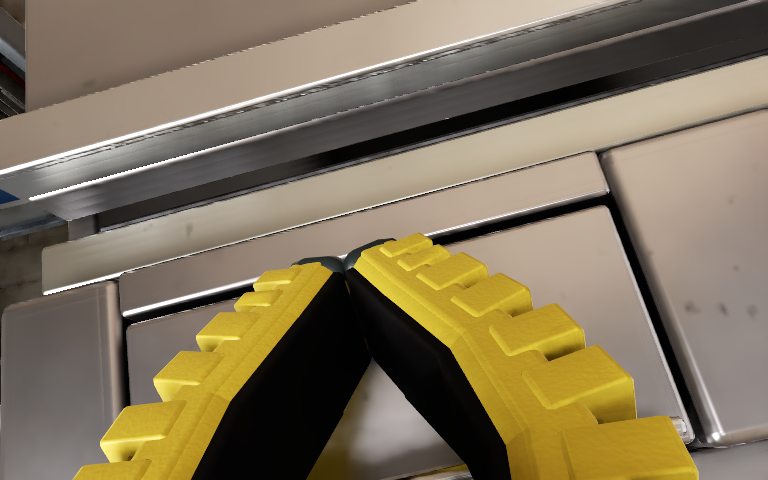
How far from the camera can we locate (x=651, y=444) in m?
0.066

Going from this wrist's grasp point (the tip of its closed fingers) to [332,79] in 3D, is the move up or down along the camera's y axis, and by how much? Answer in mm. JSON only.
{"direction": "up", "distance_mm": 62}

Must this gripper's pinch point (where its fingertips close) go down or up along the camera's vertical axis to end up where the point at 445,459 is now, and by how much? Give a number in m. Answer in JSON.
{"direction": "down", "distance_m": 0.036}

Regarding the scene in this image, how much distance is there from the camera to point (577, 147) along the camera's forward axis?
0.579 ft

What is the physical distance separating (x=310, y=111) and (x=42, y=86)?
0.102 m

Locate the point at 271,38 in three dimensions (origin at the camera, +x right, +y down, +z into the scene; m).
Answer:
(-0.038, -0.068, 0.197)

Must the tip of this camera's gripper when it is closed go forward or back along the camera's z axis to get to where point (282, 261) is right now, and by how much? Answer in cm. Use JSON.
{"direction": "forward", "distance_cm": 2.3}

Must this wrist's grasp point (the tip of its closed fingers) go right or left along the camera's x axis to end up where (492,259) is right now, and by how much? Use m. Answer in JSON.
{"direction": "right", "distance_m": 0.034}

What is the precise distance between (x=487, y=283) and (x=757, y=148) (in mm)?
97

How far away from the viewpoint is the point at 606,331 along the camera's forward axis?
0.460ft

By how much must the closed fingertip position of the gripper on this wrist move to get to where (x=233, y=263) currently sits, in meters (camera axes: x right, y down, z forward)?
(-0.036, -0.009, 0.025)

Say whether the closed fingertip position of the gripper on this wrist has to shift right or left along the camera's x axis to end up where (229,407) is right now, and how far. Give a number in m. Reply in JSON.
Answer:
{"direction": "left", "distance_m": 0.019}

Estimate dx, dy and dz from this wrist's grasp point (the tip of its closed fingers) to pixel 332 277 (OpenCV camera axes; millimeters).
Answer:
(-5, -8, -12)

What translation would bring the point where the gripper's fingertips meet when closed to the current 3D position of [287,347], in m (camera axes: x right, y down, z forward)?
(-0.012, 0.004, -0.031)

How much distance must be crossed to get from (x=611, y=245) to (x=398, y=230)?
0.055m

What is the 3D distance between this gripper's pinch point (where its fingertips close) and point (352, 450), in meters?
0.035

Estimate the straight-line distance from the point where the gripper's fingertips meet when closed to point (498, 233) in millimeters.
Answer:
42

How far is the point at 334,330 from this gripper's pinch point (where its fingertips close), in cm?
1.6

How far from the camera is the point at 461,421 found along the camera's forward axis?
91mm

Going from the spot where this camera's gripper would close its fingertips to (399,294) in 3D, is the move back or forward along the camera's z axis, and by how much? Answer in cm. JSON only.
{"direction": "back", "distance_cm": 2.8}
